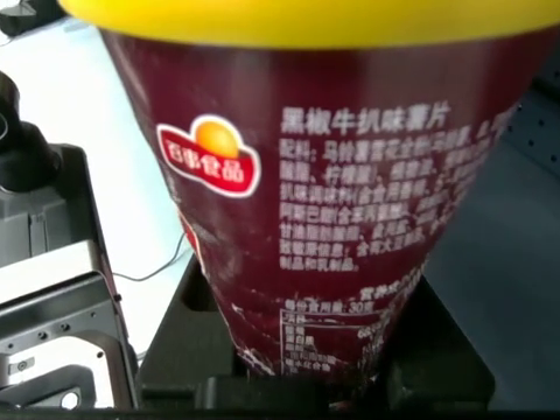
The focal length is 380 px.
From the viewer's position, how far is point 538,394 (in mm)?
253

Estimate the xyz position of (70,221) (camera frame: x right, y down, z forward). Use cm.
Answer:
(-28.2, 1.5, 50.0)

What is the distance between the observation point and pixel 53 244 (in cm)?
47.6

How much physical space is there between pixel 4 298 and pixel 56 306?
0.057 m

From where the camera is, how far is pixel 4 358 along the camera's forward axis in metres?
0.397

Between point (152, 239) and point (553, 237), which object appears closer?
point (553, 237)

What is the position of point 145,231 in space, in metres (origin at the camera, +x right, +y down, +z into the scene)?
(-0.500, 0.081, 1.398)

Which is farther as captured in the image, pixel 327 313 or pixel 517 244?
pixel 517 244

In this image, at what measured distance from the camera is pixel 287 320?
0.214ft

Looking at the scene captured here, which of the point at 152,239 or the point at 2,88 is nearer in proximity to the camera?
the point at 2,88

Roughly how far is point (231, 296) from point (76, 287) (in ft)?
1.492

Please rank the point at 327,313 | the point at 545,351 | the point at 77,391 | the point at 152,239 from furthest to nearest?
the point at 152,239, the point at 77,391, the point at 545,351, the point at 327,313

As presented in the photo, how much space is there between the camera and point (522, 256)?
31.0 cm

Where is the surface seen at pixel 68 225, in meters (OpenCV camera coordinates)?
(-0.282, 0.021, 0.494)

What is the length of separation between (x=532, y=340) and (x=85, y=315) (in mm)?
447

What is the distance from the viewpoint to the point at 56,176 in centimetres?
54.0

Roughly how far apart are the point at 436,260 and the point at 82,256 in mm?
402

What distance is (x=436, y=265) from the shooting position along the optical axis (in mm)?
308

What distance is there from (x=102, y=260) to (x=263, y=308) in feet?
1.527

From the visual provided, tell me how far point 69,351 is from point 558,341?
44.7 centimetres

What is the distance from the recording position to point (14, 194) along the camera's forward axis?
51.9cm

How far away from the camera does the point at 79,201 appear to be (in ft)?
1.713

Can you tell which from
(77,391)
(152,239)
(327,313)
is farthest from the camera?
(152,239)
